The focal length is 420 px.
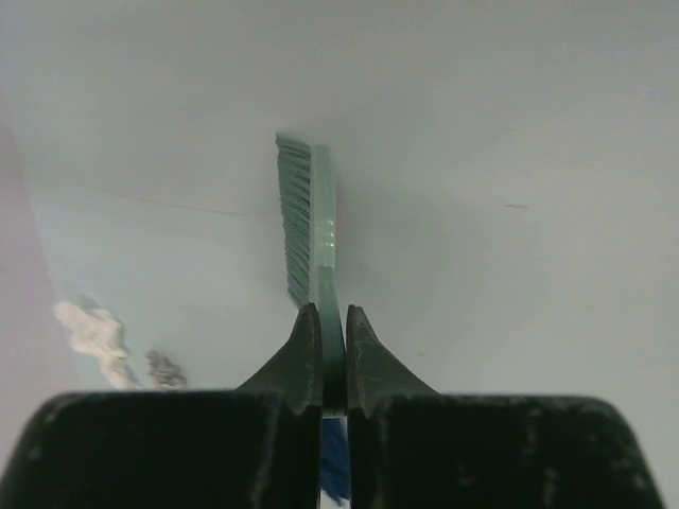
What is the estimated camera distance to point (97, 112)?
0.347 meters

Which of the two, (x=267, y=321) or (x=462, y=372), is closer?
(x=462, y=372)

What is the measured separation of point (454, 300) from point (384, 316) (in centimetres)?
5.2

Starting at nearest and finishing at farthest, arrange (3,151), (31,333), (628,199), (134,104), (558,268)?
(628,199) → (558,268) → (134,104) → (3,151) → (31,333)

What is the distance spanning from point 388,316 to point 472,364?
0.207 feet

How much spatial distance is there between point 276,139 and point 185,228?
0.406ft

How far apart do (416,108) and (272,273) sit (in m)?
0.162

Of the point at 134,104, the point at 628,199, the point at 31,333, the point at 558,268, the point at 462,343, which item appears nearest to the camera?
the point at 628,199

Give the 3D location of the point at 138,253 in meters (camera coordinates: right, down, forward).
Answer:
(-0.191, -0.004, 0.385)

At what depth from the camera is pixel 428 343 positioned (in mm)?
281

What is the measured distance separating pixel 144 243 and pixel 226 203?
11.3 cm

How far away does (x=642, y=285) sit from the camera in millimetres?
213

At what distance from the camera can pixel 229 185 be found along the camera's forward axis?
0.309 metres

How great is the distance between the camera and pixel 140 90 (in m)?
0.318

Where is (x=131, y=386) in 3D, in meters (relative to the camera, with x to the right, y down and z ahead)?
(-0.238, 0.144, 0.461)

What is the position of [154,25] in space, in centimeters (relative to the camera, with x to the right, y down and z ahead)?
(-13.4, -16.5, 29.2)

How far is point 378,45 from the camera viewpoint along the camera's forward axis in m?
0.229

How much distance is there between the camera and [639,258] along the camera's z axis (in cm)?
20.9

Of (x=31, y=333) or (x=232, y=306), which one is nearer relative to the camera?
(x=232, y=306)

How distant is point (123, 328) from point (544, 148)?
0.426 meters

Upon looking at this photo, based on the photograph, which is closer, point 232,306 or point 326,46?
point 326,46

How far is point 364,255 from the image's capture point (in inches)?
10.99

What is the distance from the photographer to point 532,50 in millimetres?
199
